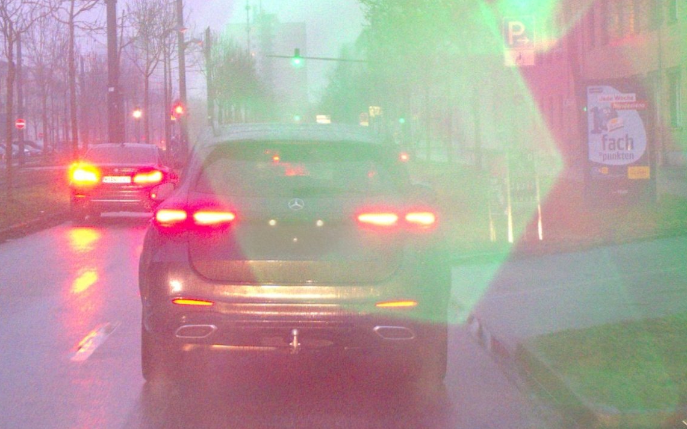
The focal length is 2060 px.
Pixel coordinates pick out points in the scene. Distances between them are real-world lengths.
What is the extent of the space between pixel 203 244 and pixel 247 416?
0.98m

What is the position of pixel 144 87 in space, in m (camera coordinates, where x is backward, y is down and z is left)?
(-11.35, -0.70, 1.10)

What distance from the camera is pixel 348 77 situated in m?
11.6

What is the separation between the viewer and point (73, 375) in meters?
11.3

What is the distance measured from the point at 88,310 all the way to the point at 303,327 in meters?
1.19

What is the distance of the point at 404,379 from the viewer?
11566 millimetres

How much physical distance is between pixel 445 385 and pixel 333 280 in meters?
0.85

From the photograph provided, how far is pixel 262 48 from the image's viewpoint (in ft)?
37.8

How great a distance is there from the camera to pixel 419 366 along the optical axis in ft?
37.8

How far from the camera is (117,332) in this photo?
37.6 feet

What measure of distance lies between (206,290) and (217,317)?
165 millimetres

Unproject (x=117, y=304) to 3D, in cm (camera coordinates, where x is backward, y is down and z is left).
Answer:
(-1150, 50, 126)

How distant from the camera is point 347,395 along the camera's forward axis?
37.8ft

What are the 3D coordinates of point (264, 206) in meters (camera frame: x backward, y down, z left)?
(-11.56, -0.05, 0.45)

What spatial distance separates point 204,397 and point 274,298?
26.5 inches

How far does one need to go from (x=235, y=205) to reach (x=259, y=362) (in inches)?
34.7

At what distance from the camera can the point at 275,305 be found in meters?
11.6

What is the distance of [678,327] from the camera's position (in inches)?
597
